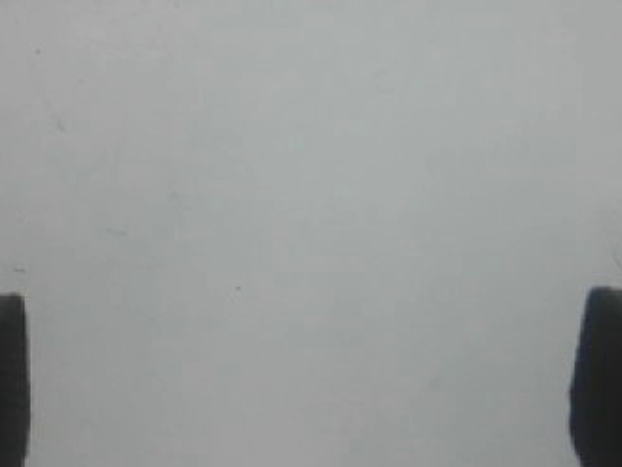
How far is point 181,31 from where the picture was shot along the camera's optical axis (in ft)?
1.636

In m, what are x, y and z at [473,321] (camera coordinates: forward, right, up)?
(0.405, 0.068, -0.036)

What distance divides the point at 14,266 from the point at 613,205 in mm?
271

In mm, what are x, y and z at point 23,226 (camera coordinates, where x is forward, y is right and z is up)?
(419, -126, 3)

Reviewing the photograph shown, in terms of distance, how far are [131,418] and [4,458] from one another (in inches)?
10.40

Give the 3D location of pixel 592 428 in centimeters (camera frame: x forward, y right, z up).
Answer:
(12.0, 3.4, -2.3)

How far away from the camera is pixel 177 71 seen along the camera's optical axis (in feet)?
1.577

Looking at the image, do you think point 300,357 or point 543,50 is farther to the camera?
point 543,50

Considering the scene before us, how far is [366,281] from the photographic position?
0.413 m

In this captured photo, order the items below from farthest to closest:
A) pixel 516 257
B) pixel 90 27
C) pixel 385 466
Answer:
pixel 90 27
pixel 516 257
pixel 385 466

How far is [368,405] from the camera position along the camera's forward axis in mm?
380

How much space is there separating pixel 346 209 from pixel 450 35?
0.447 ft

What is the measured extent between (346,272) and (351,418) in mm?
66

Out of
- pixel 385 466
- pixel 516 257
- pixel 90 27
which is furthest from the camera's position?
pixel 90 27

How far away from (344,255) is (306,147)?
0.065 m

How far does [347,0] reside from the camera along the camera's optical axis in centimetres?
52.1

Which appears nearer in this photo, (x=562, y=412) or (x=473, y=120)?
(x=562, y=412)

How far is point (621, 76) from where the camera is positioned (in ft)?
1.638

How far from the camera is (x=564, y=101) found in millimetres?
485

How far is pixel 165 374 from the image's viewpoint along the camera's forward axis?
38.3 cm

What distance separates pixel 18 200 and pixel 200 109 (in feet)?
0.321

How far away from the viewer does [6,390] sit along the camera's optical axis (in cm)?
11.2

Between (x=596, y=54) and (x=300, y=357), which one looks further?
(x=596, y=54)
